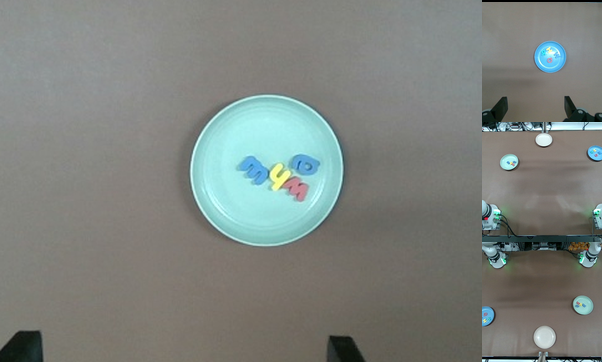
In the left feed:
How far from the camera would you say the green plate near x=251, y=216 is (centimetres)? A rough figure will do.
66 cm
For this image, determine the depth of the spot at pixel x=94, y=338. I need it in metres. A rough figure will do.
0.68 m
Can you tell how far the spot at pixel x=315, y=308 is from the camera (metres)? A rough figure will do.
0.70 m
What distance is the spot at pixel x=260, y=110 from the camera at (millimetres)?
636 mm
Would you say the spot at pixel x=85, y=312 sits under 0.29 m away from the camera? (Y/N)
N
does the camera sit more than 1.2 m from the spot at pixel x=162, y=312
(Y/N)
N
